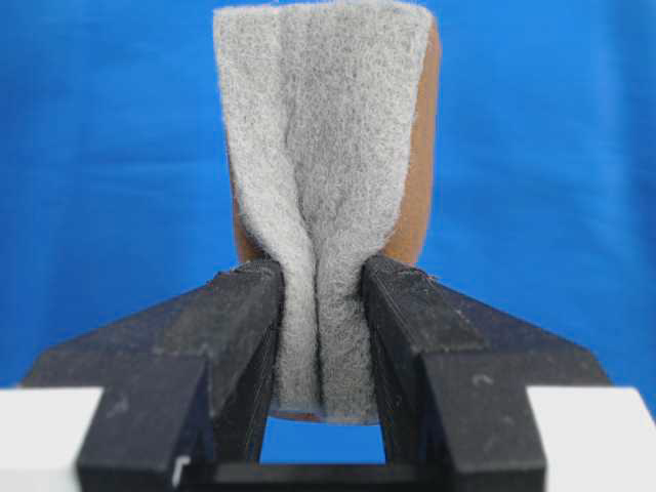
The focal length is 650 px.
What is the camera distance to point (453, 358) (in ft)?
0.278

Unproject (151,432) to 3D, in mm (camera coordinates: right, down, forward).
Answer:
(-18, 21, 71)

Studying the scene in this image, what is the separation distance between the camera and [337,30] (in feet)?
0.452

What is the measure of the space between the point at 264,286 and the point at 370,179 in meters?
0.034

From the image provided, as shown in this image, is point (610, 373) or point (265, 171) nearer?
point (265, 171)

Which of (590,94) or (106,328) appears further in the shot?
(590,94)

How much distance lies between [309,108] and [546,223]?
0.615ft

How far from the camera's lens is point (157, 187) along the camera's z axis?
1.068 ft

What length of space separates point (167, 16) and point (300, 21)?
0.773 ft

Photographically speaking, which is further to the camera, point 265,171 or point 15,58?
point 15,58

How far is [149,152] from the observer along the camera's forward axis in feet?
1.086

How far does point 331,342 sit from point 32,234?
0.226 meters

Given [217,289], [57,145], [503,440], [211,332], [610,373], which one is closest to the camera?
[503,440]

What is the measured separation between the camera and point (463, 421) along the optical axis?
7.2 cm

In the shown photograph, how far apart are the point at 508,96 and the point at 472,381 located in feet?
0.858

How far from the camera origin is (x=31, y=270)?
319 mm

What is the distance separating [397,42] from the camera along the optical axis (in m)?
0.136

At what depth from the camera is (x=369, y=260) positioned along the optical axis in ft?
0.498

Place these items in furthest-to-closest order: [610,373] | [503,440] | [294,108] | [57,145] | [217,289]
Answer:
[57,145] → [610,373] → [294,108] → [217,289] → [503,440]

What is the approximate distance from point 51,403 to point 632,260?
0.273m

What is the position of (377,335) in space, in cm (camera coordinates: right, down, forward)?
(1.3, 2.0, 13.6)

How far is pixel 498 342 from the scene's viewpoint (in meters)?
0.095

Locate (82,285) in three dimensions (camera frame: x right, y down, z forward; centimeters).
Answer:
(-11.3, 2.1, 31.4)
